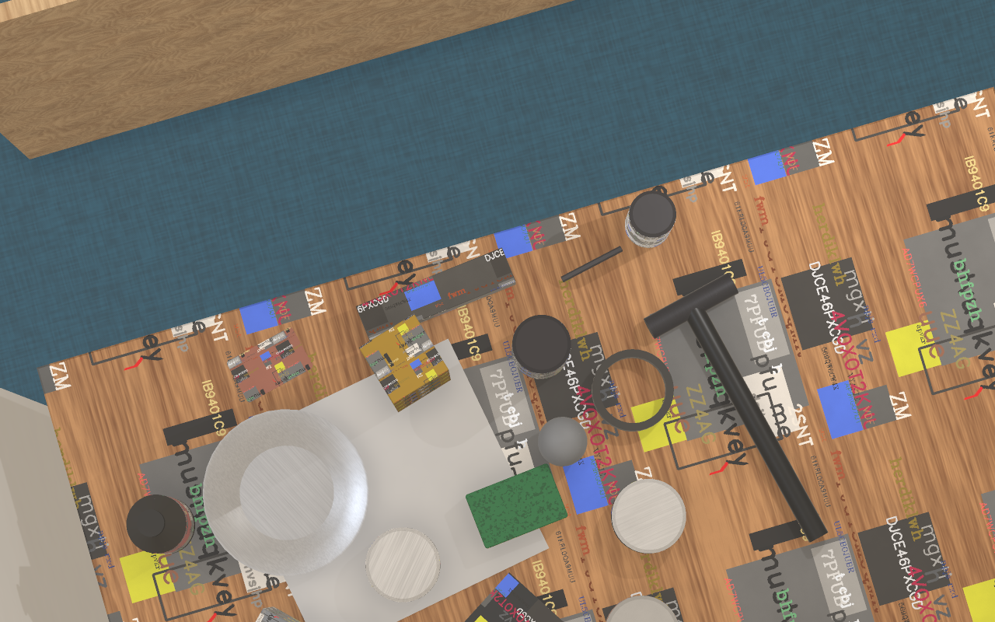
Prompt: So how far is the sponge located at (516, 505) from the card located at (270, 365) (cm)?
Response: 33 centimetres

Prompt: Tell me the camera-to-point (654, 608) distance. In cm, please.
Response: 409 centimetres

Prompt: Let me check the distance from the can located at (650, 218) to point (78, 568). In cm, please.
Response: 104 centimetres

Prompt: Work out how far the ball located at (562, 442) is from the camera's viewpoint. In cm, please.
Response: 408 centimetres

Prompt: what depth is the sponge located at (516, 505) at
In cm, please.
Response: 410 centimetres

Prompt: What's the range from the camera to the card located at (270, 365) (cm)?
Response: 414 centimetres

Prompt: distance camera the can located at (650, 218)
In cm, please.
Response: 402 centimetres

